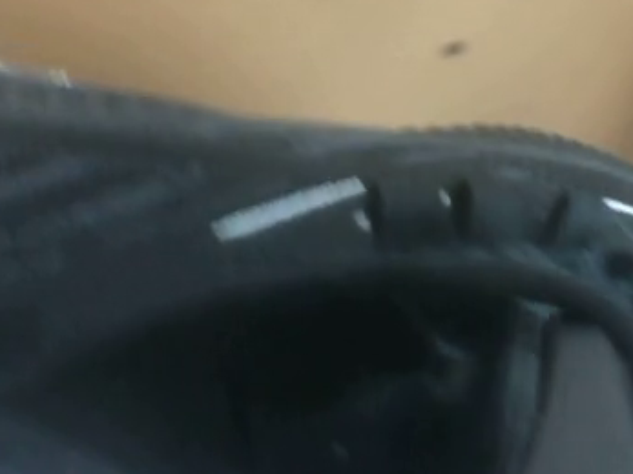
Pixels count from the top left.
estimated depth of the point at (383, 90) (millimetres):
419
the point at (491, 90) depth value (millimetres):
424
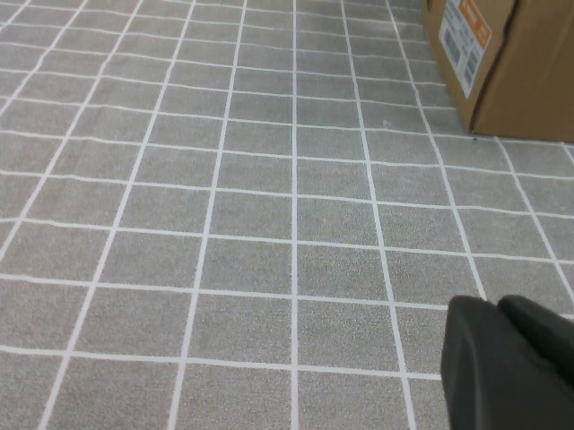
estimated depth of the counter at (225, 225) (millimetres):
302
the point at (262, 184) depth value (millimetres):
333
